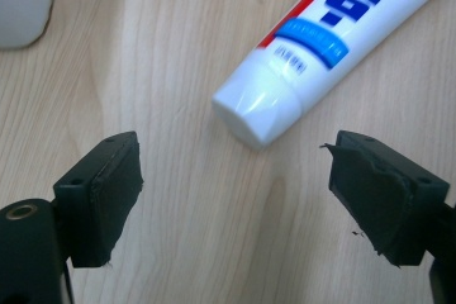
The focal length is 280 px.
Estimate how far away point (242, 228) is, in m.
0.148
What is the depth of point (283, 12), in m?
0.164
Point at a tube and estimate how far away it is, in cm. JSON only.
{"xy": [265, 110], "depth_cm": 12.2}
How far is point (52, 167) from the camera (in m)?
0.169
